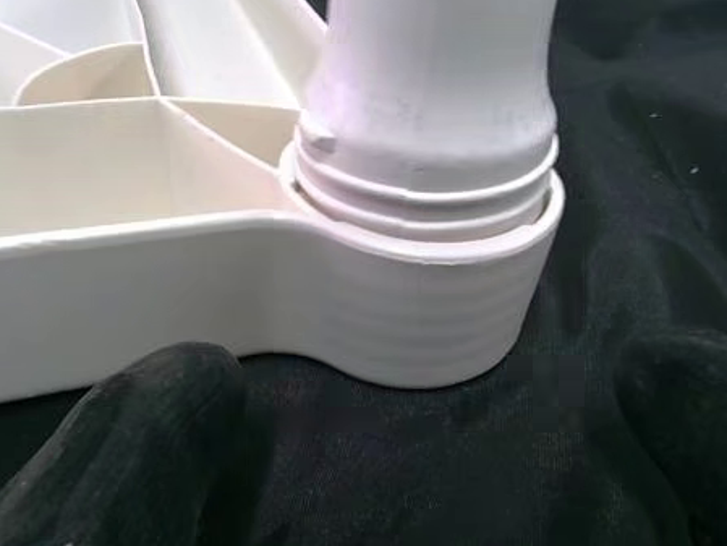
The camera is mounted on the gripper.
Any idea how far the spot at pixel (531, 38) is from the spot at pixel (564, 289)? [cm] 6.5 centimeters
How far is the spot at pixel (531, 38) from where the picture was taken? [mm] 90 millimeters
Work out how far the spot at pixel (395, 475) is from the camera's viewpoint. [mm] 105 millimeters
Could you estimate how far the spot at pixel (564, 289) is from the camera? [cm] 14.1 centimeters
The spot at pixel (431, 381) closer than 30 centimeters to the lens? yes
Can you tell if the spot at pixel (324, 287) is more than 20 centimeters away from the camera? no
